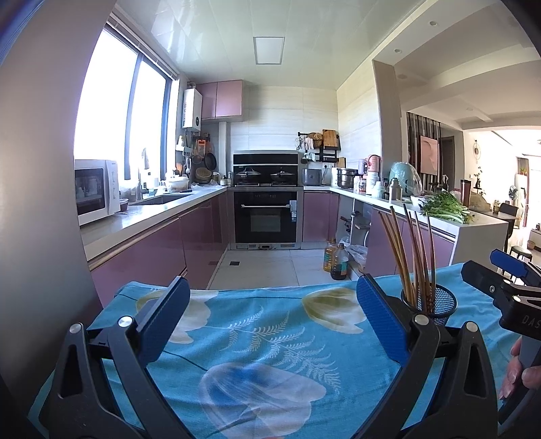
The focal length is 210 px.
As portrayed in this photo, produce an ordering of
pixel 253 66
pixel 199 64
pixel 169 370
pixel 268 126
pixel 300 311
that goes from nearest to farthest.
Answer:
pixel 169 370 < pixel 300 311 < pixel 199 64 < pixel 253 66 < pixel 268 126

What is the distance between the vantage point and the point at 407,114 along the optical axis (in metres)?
2.850

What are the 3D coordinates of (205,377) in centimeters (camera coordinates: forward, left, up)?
(19.6, 8.5, -20.3)

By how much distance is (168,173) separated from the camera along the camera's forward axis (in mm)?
2112

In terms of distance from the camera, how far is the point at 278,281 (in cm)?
185.6

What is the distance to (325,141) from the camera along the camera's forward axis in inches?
111.21

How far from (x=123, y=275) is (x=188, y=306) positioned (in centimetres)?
39.3

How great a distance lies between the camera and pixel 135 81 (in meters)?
1.245

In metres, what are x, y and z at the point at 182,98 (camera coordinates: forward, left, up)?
(2.082, 1.110, 1.479)

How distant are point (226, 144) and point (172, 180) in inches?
45.49

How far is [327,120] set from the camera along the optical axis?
281.4 centimetres

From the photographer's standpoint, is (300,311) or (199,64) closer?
(300,311)

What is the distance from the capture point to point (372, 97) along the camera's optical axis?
1696 mm

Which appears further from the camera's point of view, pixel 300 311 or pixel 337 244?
pixel 337 244

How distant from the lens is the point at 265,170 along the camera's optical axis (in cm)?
266.0

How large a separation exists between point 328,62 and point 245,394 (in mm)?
2691

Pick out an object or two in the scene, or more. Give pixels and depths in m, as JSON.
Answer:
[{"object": "chopsticks", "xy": [416, 258], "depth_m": 0.245}]

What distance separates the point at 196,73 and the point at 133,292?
8.885ft
